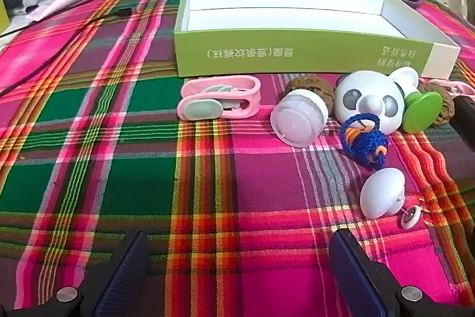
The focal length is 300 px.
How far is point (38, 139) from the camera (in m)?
0.165
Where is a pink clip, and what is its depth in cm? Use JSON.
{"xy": [220, 102], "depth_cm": 17.0}
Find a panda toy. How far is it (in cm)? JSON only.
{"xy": [372, 102], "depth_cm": 15.5}
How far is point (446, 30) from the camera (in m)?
0.323
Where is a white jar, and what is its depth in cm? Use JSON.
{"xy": [300, 119], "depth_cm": 14.5}
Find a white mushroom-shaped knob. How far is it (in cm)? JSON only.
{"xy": [381, 193], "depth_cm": 11.6}
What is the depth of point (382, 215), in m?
0.128
